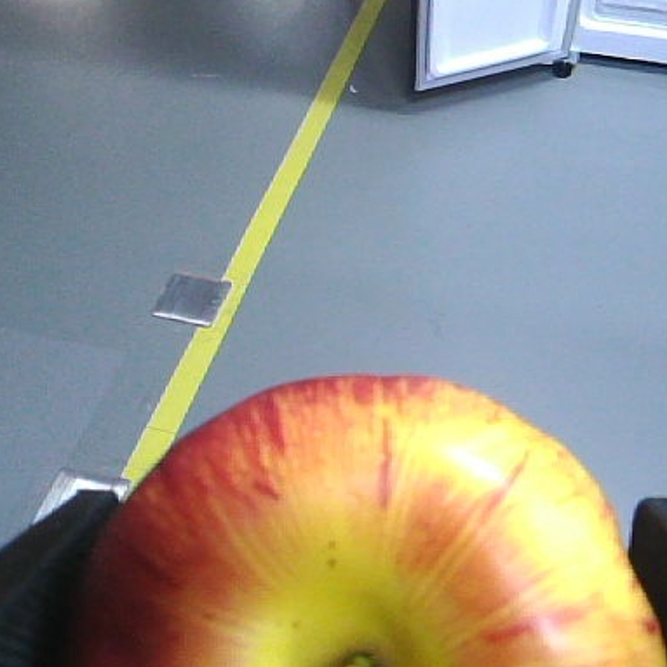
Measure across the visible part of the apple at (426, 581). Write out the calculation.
Actual span ≈ 6.4 cm
Edge pixels: (84, 581), (636, 581)
Span in pixels = 636 - 84 = 552 px
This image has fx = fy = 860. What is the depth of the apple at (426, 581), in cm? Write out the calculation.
Distance from the camera = focal length × actual span / span in pixels = 860 × 6.4 / 552 = 10.0 cm
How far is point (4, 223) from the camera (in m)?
1.761
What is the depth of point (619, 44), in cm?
203.5
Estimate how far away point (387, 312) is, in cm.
159.1
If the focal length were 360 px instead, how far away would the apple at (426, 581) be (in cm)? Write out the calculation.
Distance from the camera = focal length × actual span / span in pixels = 360 × 6.4 / 552 = 4.2 cm
